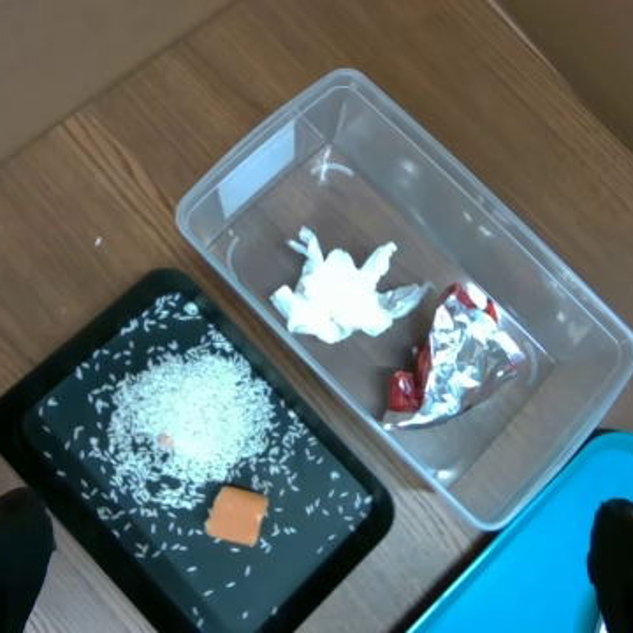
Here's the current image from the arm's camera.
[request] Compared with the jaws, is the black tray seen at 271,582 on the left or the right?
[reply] Left.
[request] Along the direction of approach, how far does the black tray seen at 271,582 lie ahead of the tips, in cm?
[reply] Approximately 23.9 cm.
